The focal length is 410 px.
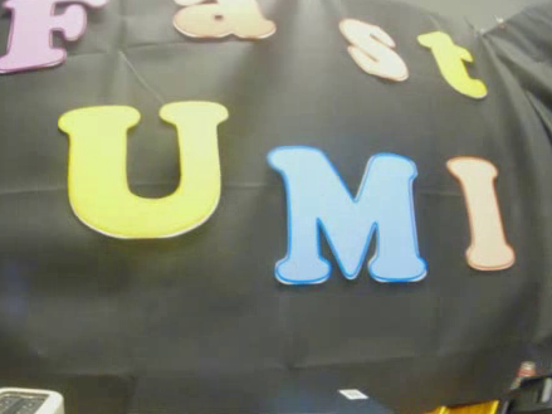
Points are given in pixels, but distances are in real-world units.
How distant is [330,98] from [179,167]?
1.460 feet

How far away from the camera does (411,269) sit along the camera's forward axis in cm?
91.9

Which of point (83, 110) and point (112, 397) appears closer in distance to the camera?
point (112, 397)

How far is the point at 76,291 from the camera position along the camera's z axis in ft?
2.235

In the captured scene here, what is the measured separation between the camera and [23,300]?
2.102 ft

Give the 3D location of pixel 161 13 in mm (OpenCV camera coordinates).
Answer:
(-233, -611, 965)

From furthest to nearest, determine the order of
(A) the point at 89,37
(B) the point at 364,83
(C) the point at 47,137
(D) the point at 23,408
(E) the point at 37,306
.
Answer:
(B) the point at 364,83 → (A) the point at 89,37 → (C) the point at 47,137 → (E) the point at 37,306 → (D) the point at 23,408

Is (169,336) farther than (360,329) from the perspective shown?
No

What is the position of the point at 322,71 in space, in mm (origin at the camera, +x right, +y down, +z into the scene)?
(155, -400, 1014)

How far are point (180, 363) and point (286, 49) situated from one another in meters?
0.894

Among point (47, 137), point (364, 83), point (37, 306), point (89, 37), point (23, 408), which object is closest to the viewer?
point (23, 408)

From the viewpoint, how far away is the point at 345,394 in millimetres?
531

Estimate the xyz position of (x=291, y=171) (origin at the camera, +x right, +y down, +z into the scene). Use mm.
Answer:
(37, -87, 887)

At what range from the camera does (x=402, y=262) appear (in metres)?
0.916

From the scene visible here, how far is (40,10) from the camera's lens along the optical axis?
0.901 meters

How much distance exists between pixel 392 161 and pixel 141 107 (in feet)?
1.994

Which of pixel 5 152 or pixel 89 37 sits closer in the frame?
pixel 5 152

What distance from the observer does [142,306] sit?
71.5cm

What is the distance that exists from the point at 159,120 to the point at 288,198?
33.1 centimetres

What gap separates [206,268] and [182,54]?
0.588 m

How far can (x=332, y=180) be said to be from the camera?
915 millimetres

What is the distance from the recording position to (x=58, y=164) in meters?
0.740

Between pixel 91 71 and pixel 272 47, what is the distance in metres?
0.459
